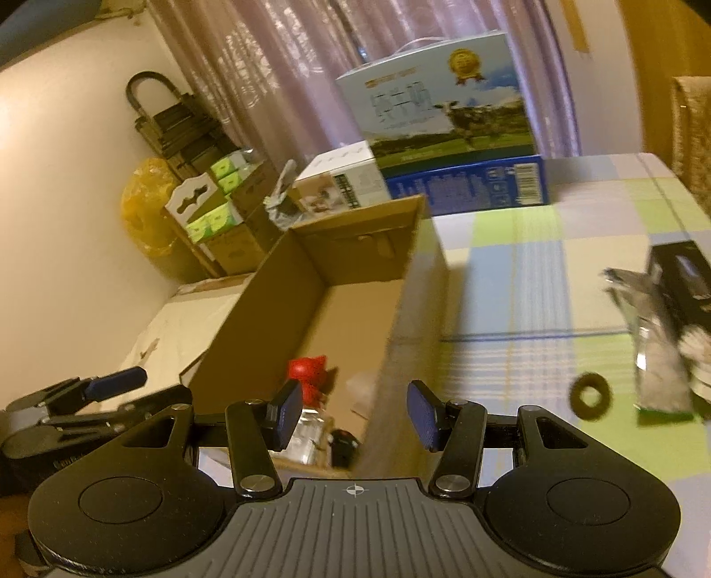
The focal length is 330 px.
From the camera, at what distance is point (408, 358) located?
10.92 inches

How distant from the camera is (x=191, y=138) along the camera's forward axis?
1592mm

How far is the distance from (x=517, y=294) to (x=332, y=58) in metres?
1.466

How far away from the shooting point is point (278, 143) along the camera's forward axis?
170.5 cm

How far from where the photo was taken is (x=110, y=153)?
1242 mm

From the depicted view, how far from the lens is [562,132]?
1.107 meters

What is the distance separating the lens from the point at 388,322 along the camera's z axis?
44.9cm

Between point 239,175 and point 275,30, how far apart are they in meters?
0.796

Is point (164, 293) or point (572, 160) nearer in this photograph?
point (572, 160)

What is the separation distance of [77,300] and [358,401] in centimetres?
155.9

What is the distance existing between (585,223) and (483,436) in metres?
0.491

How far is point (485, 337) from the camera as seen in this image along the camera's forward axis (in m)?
0.366

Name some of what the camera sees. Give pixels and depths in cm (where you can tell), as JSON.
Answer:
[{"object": "black box", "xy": [685, 276]}, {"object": "bench", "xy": [533, 248], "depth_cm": 42.4}, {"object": "dark ring", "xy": [589, 396]}, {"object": "silvery pouch", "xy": [653, 355]}]

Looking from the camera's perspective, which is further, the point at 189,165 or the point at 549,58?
the point at 189,165

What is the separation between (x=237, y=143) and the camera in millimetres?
1801

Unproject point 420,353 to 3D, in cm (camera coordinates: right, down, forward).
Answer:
(6.2, 4.4, 31.0)

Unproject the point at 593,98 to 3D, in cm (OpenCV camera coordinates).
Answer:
(100.0, -87.7, 91.2)

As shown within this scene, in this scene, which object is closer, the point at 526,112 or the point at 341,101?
the point at 526,112
